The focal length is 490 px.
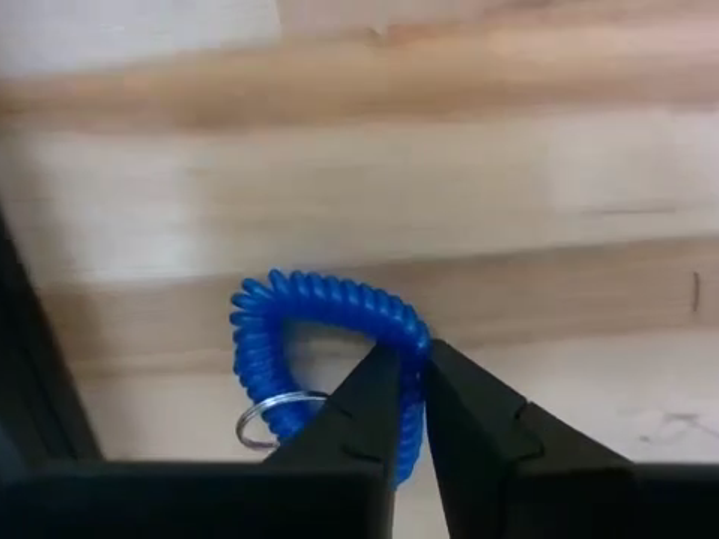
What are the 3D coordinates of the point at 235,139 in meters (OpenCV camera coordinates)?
(-0.024, -0.025, 0.095)

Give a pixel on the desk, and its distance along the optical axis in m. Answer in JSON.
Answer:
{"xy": [486, 195], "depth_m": 0.094}

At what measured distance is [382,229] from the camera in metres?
0.099

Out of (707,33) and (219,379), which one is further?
(219,379)

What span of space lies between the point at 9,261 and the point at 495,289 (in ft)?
0.344

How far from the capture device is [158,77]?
0.302 ft

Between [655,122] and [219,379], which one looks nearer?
[655,122]

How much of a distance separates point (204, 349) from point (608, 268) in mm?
91

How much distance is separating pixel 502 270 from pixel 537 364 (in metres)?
0.025

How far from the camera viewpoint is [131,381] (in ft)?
0.393

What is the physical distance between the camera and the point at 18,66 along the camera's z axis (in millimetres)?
94

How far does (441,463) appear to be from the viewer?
3.50 inches

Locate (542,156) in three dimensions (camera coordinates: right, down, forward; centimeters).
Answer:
(3.5, -2.1, 9.1)

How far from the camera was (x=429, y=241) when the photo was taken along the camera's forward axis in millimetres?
99

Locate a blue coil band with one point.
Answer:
[331,316]

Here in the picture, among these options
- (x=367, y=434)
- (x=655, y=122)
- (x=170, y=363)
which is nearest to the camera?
(x=367, y=434)

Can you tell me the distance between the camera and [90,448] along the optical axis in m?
0.125

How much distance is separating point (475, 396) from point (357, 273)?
0.038 metres

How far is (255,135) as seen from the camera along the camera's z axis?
0.094 metres
